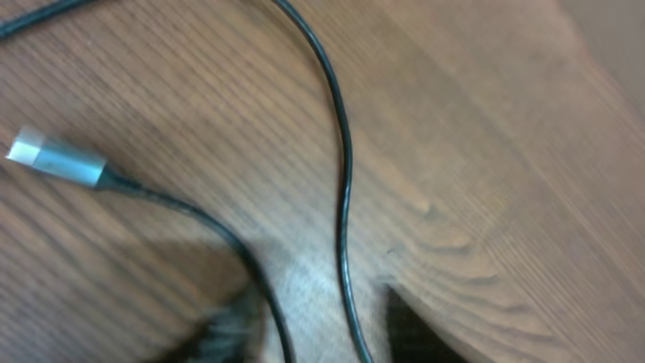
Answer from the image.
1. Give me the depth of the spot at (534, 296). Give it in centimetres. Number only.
22.6
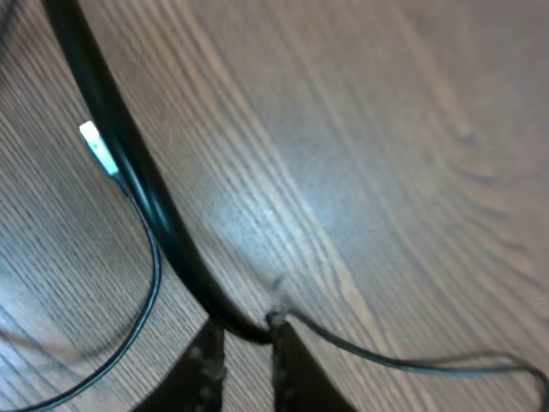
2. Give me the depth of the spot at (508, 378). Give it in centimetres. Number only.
29.6
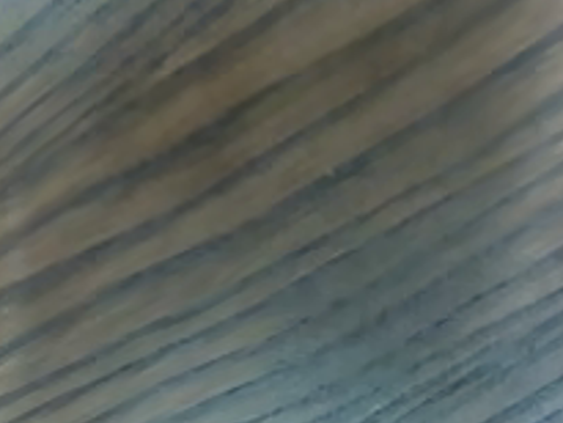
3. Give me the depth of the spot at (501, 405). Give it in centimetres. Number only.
16.9
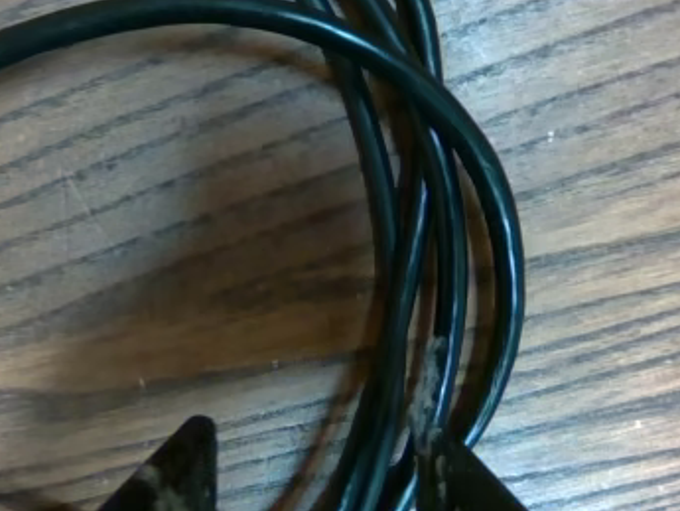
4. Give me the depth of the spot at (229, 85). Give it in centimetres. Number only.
10.6
